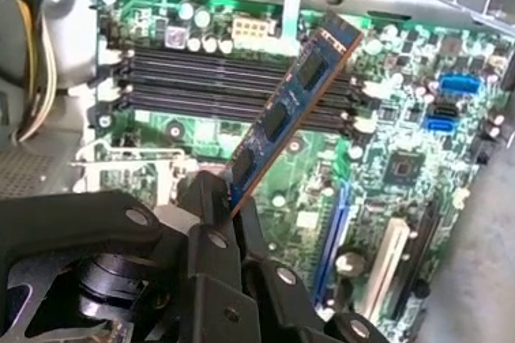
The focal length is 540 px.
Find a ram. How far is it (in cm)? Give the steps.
Pixel: (301, 104)
Opposite edges: (229, 193), (346, 22)
Apparent size = √((346 − 229)² + (193 − 22)²) = 207 px
Physical size ≈ 5.2 cm
Distance from the camera = focal length × physical size ÷ apparent size = 540 × 5.2 ÷ 207 = 13.6 cm
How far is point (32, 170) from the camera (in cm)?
29.6
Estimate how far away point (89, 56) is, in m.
0.32
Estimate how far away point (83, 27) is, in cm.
31.4
